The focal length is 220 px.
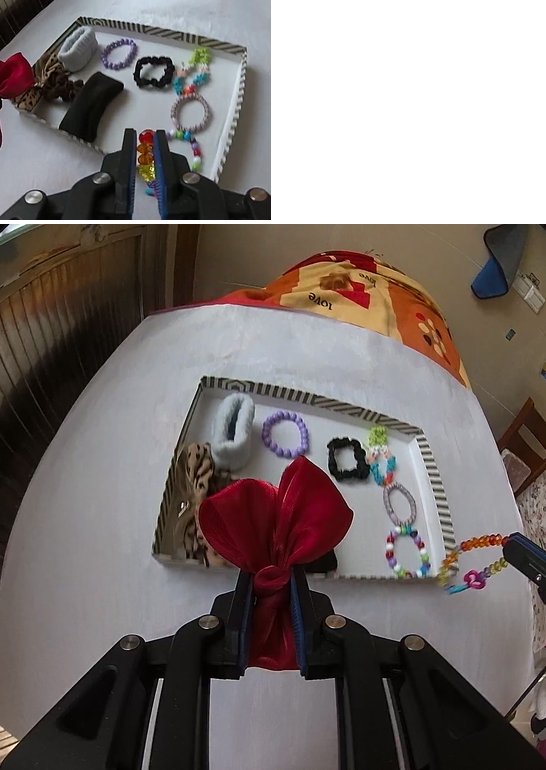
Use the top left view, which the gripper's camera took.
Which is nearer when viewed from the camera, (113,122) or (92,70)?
(113,122)

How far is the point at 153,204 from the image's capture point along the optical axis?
0.782ft

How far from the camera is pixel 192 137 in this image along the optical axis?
0.270 m

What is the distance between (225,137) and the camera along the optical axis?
10.18 inches

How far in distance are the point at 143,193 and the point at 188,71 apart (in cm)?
19.4

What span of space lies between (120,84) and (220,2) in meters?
0.265

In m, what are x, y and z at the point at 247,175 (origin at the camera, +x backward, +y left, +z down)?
(-0.235, -0.136, 0.085)

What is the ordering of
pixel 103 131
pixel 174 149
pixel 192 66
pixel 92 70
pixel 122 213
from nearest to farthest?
1. pixel 122 213
2. pixel 174 149
3. pixel 103 131
4. pixel 192 66
5. pixel 92 70

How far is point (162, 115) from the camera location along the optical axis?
29.8 cm

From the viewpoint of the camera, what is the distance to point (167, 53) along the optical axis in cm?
35.6

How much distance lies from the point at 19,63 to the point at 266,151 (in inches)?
12.44

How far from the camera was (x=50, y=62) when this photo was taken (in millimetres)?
350

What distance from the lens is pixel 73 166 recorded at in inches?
10.93

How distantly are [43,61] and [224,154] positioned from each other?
0.321 m

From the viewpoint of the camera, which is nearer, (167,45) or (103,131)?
(103,131)

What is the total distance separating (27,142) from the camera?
30.6 centimetres

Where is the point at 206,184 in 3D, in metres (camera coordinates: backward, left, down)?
(-0.078, -0.027, 0.030)

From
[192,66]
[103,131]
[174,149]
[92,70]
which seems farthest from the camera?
[92,70]

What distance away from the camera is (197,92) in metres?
0.308

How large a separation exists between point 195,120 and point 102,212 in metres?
0.233

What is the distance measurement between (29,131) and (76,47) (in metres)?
0.156

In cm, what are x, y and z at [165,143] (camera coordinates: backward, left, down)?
(-10.7, -1.5, 1.7)

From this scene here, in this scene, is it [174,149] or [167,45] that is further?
[167,45]
